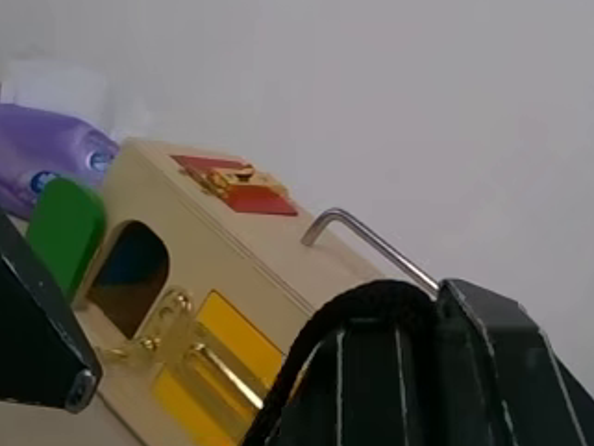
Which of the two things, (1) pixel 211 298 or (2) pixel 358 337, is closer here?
(2) pixel 358 337

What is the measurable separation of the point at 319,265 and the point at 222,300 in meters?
0.06

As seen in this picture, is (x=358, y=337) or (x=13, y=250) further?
(x=13, y=250)

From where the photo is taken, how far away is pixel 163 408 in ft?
1.29

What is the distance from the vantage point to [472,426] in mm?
67

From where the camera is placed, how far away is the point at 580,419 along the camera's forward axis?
66mm

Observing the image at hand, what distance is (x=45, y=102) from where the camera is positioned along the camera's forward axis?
0.54 m

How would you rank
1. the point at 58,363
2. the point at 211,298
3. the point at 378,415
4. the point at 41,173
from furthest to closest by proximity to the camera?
the point at 41,173 → the point at 211,298 → the point at 58,363 → the point at 378,415

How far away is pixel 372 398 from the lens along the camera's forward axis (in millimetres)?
68

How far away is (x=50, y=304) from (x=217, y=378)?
276mm

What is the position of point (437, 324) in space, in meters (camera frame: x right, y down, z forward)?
(0.016, 0.012, 0.083)

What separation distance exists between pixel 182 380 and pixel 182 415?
0.02 meters

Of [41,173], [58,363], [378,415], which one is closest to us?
[378,415]

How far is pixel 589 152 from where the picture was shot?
25.08 inches

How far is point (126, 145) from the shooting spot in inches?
16.27

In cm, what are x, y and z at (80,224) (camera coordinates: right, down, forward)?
(-11.7, 0.1, 40.5)

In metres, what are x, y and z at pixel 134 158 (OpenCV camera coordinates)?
(-0.089, -0.036, 0.410)

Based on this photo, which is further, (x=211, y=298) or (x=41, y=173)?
(x=41, y=173)

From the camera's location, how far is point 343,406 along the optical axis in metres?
0.07

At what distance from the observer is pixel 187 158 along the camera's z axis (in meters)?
0.43

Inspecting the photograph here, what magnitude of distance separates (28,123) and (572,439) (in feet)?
1.69

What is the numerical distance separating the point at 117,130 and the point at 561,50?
395 mm
